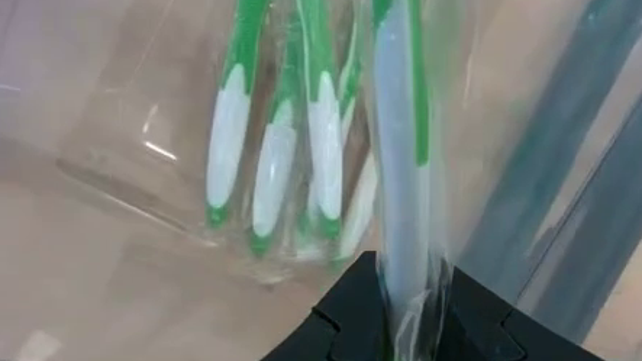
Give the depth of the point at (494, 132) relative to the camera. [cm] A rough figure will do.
Around 22 cm.
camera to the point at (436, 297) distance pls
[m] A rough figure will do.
Approximately 0.08 m.
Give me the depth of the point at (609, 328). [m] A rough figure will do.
Estimated at 0.24 m.
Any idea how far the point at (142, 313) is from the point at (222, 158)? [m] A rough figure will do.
Close to 0.08 m.
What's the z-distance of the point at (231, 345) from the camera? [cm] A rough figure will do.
It's about 23 cm away.
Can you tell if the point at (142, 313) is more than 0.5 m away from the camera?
No.
